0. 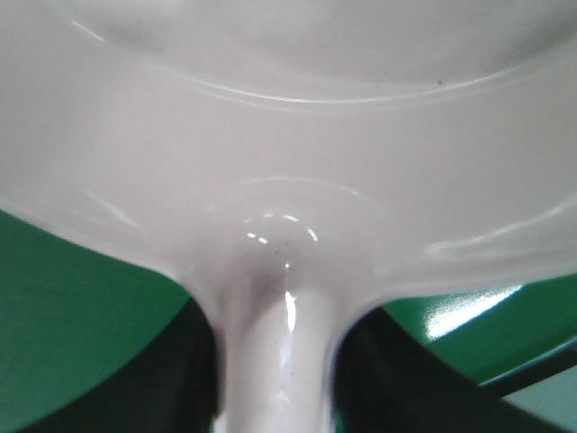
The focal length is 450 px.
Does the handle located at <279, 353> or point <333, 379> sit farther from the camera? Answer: The handle located at <279, 353>.
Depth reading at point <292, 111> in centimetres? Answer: 13.4 centimeters.
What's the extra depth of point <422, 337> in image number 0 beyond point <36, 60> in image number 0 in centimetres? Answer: 10.6 centimeters.
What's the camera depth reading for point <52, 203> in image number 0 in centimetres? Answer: 14.3 centimeters.
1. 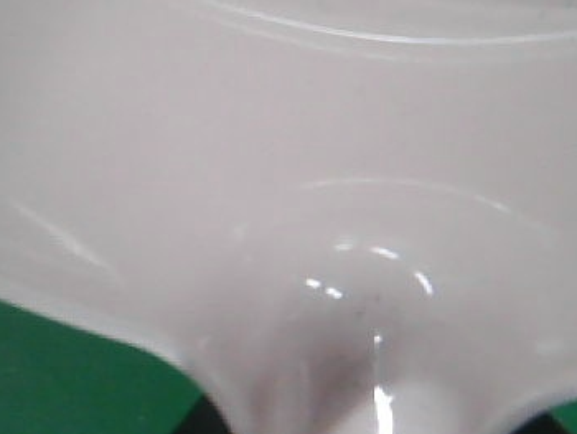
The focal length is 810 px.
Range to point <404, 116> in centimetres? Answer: 12.6 centimeters.
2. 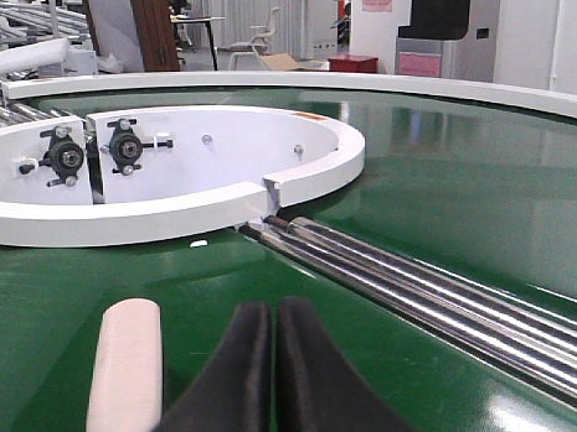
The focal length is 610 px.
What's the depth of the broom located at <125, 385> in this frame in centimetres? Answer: 32.7 centimeters.
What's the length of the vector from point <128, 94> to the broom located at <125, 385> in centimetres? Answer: 134.4 centimeters.
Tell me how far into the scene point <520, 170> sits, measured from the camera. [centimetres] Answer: 88.8 centimeters.
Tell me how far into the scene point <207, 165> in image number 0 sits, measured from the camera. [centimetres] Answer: 12.6 centimeters.
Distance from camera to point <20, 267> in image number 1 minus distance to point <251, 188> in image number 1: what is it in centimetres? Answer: 3.4 centimeters.
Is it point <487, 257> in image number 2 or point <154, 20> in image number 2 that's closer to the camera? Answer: Point <487, 257> in image number 2.
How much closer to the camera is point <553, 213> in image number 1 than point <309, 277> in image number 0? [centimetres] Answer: 2.5 centimeters.
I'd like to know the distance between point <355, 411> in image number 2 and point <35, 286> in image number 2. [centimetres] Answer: 53.3 centimeters.
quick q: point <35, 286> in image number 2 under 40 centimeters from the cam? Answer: No.
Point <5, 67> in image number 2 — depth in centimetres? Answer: 181.8 centimeters.
